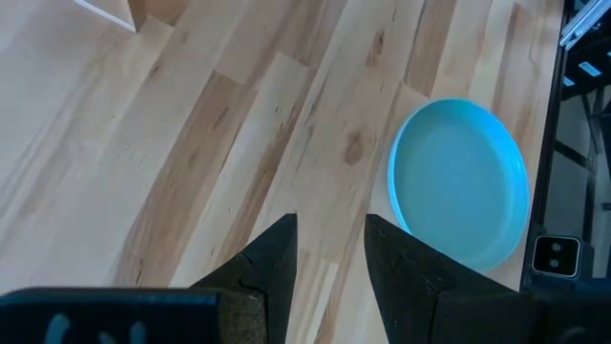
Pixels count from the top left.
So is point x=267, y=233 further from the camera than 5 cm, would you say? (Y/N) Y
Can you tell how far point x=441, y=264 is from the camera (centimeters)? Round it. 7 cm
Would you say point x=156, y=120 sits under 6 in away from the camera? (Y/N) N
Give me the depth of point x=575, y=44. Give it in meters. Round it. 0.48 m
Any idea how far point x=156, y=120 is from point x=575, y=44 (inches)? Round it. 24 in
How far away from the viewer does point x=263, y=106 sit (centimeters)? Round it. 29 cm
